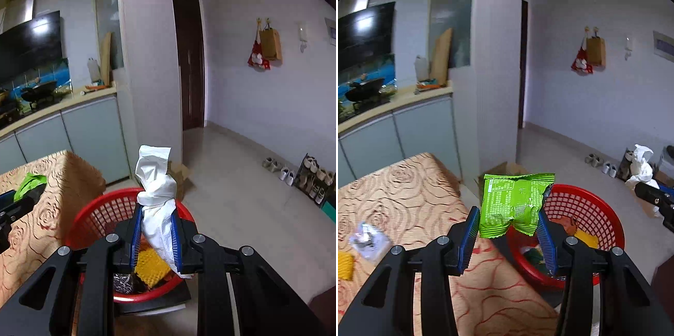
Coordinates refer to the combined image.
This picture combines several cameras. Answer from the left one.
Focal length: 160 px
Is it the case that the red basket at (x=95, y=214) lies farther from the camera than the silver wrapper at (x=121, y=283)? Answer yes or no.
Yes.
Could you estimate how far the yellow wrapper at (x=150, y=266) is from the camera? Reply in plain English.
In this image, the depth of the yellow wrapper at (x=150, y=266) is roughly 21.7 cm.
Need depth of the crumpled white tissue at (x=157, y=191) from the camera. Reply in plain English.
The distance between the lens and the crumpled white tissue at (x=157, y=191) is 11.1 cm.
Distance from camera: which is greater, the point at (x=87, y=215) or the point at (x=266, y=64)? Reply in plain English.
Comparing the point at (x=87, y=215) with the point at (x=266, y=64), the object at greater depth is the point at (x=266, y=64).
